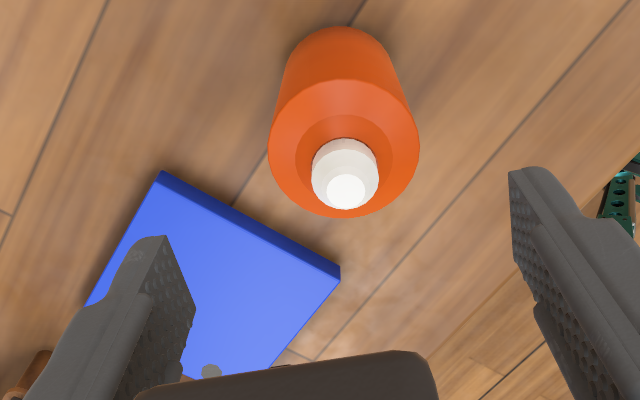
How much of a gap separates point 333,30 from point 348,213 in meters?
0.120

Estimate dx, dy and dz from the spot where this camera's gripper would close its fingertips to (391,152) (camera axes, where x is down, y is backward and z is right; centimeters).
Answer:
(-3.4, -8.5, 2.6)

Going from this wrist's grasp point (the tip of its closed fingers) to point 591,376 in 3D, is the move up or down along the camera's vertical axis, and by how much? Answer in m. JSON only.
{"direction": "down", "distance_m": 0.021}

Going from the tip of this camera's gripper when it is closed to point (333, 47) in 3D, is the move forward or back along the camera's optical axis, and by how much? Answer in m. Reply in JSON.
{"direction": "forward", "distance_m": 0.128}

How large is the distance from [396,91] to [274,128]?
5.8 centimetres

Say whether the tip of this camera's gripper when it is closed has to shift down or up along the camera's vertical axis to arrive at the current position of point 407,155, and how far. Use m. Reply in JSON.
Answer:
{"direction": "up", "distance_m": 0.033}

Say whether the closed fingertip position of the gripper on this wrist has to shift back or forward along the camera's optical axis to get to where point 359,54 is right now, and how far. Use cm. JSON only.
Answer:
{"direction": "forward", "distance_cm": 11.9}

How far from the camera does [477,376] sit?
1644 millimetres

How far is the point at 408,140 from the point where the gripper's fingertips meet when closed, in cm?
10.2

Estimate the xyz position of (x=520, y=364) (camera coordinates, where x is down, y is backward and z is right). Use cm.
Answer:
(48.1, -161.9, 58.7)

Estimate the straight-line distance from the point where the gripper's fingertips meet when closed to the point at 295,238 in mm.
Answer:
254

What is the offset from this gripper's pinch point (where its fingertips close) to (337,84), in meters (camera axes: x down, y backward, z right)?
(-0.062, -0.078, 0.002)

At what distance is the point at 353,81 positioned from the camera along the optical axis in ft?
0.774

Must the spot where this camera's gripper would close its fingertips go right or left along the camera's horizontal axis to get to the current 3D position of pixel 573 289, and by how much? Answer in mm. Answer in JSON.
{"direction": "right", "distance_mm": 41}

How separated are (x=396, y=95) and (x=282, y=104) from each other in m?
0.051

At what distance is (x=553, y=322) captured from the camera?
12.5 centimetres

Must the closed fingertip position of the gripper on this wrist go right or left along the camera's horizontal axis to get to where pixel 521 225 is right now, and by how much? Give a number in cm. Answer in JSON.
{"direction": "right", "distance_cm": 4.4}

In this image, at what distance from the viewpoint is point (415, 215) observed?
1.311 ft

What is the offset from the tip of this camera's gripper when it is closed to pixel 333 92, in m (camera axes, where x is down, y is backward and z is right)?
(-0.059, -0.078, 0.000)

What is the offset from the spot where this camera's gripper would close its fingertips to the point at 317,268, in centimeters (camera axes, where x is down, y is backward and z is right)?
(3.7, -24.2, -0.8)
